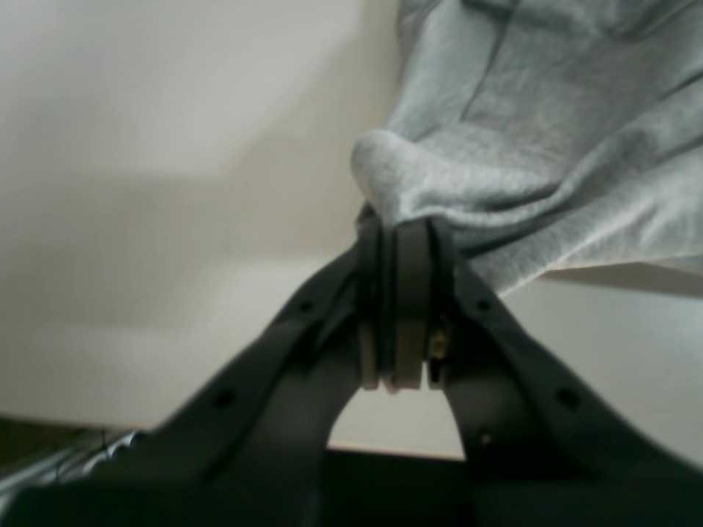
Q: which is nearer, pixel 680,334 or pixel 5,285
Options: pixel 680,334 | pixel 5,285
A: pixel 680,334
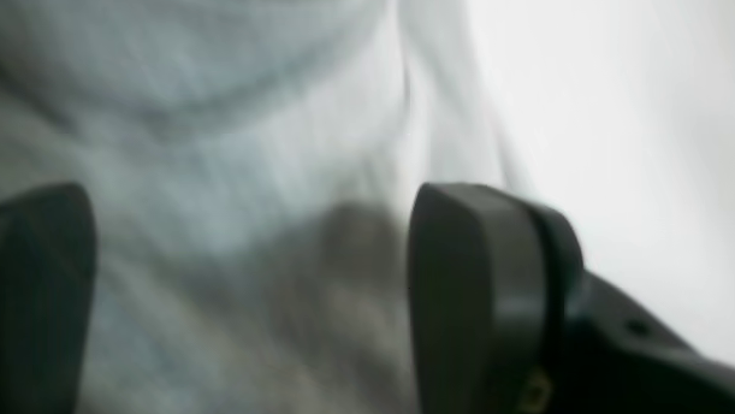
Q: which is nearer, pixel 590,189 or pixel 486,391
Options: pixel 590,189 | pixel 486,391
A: pixel 486,391
